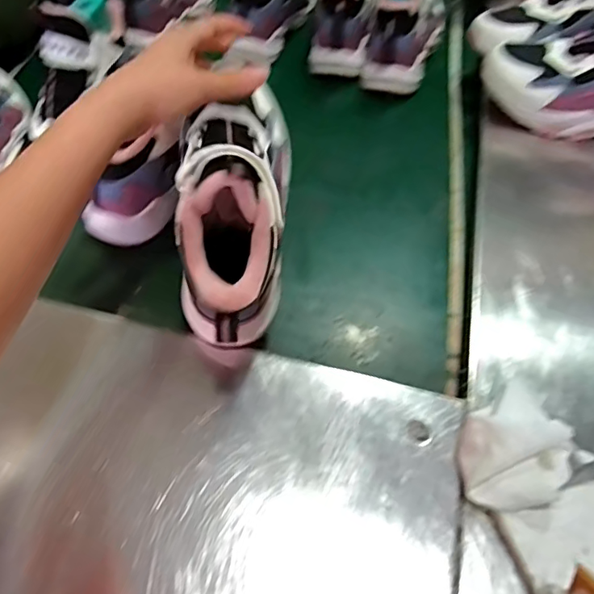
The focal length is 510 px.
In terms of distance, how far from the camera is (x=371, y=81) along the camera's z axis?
27.56 inches

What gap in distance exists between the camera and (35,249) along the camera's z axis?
0.304 m

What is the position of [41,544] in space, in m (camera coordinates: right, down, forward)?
(-0.220, 0.211, 0.445)

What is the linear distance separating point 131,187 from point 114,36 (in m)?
0.216

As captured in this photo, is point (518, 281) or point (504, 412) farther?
point (518, 281)

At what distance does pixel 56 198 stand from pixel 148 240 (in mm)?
221

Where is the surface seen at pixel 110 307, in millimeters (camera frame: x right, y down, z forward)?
(-180, 10, 489)

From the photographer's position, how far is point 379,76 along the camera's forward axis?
67.9 cm

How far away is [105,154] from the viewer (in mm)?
338

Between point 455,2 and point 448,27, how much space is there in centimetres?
7.6

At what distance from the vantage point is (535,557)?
34.3cm

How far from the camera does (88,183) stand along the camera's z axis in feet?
1.098

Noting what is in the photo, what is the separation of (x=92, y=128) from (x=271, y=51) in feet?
1.620

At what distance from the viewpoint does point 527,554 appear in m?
0.344

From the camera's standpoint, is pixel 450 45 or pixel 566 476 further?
pixel 450 45

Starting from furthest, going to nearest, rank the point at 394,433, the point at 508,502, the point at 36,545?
the point at 36,545 > the point at 394,433 > the point at 508,502

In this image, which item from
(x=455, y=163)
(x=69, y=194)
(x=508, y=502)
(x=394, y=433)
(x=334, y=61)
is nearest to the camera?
(x=69, y=194)

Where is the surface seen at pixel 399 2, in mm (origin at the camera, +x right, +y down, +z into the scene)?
(127, -367, 624)

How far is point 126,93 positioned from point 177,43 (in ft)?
0.255

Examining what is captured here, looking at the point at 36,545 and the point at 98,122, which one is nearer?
the point at 98,122

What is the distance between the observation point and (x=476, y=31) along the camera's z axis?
64.5 cm

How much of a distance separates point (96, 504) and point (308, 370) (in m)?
0.233

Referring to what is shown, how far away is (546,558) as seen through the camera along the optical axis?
342 millimetres
